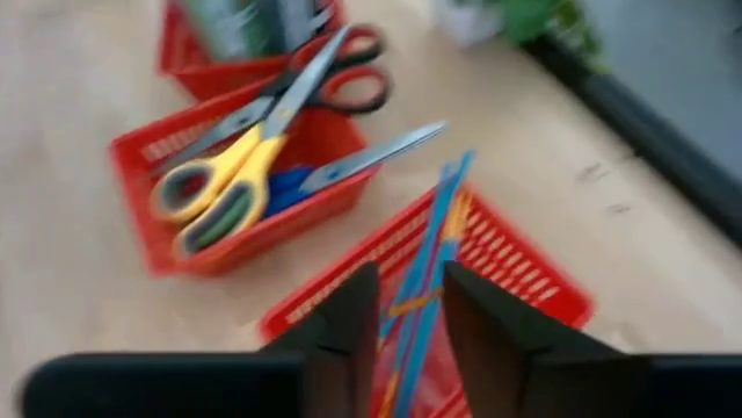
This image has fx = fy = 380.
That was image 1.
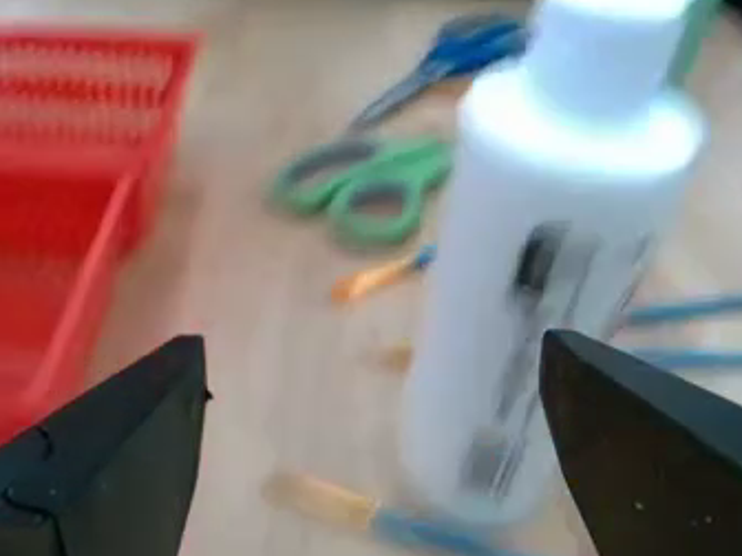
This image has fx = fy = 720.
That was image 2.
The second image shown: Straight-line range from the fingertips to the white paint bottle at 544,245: 60mm.
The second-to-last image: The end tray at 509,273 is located 148mm from the end effector's fingertips.
